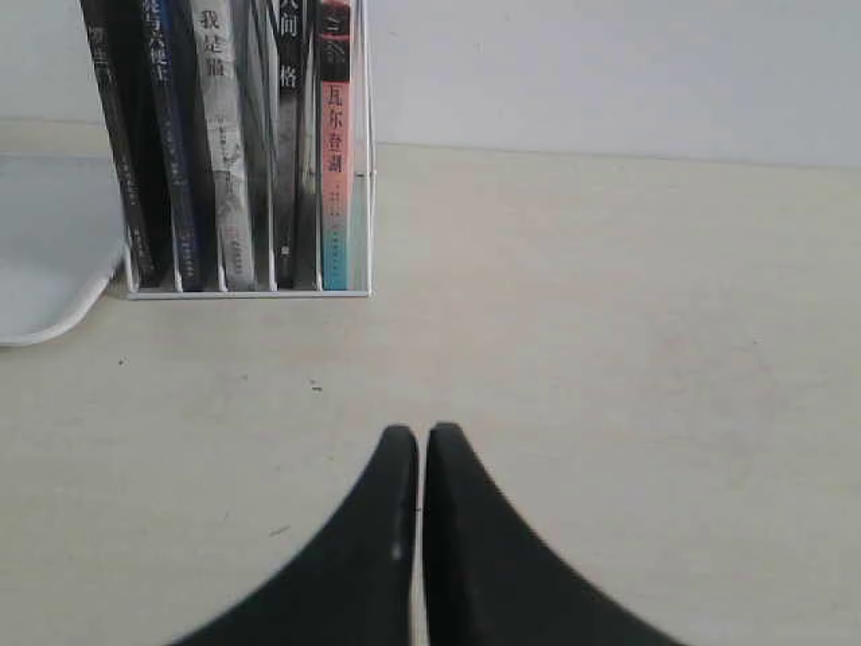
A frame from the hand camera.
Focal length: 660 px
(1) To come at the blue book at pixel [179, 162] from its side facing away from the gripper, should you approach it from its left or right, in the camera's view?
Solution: left
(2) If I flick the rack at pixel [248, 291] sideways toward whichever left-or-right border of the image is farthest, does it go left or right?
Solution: right
